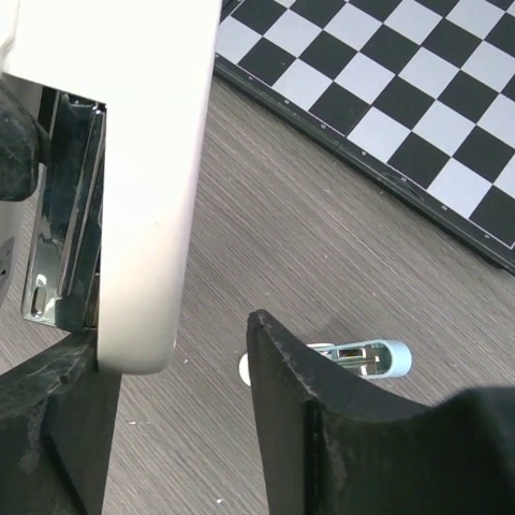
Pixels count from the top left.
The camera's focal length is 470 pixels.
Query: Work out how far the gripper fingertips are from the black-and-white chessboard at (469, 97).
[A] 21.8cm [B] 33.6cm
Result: [B] 33.6cm
